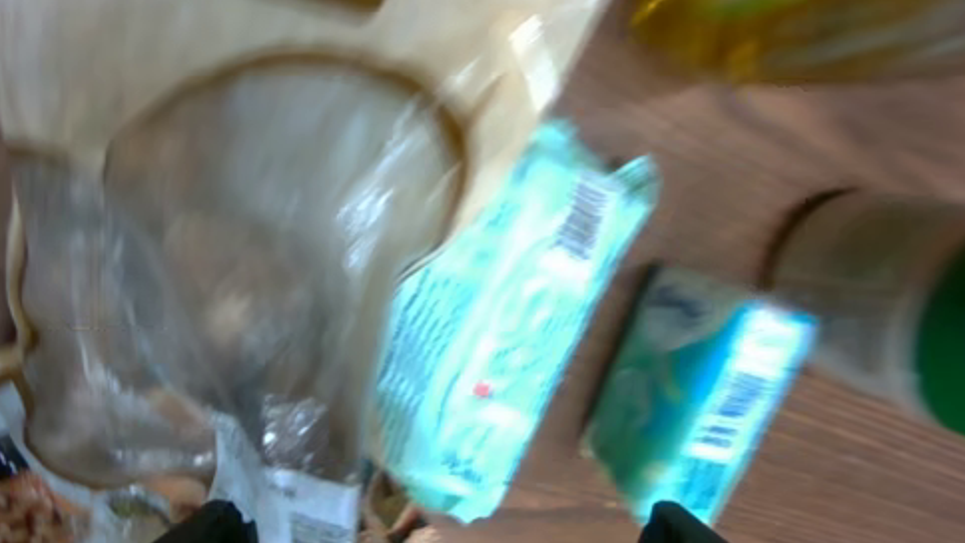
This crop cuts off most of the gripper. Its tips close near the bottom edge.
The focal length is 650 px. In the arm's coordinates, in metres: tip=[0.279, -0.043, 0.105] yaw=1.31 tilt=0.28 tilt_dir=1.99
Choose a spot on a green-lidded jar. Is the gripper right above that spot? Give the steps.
Green-lidded jar: at (928, 276)
Going straight down, the gripper lands at: (369, 392)
Offset right in the image ≈ 0.156 m
Offset up in the image ≈ 0.019 m
Image right, in the arm's axes = (cos(yaw), sin(yaw)) = (cos(1.31), sin(1.31)) = (0.258, 0.966)
Image up, in the arm's axes = (-sin(yaw), cos(yaw)) = (-0.966, 0.258)
Move = offset right × image right + offset up × image up = 0.156 × (0.258, 0.966) + 0.019 × (-0.966, 0.258) = (0.022, 0.156) m
New position = tip + move = (0.279, -0.043) + (0.022, 0.156) = (0.301, 0.113) m
Length of the move = √(0.022² + 0.156²) = 0.158 m
Lined up (within 0.02 m)? 0.158 ≥ 0.02, so no
